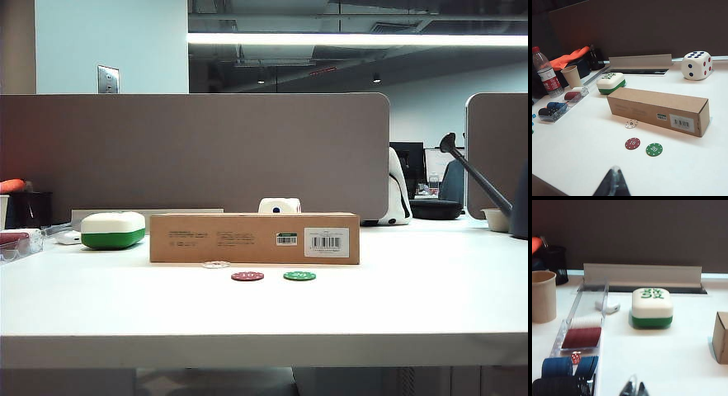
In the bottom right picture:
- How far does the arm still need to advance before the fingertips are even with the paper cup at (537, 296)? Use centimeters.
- 33 cm
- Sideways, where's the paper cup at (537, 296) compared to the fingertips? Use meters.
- Left: 0.23 m
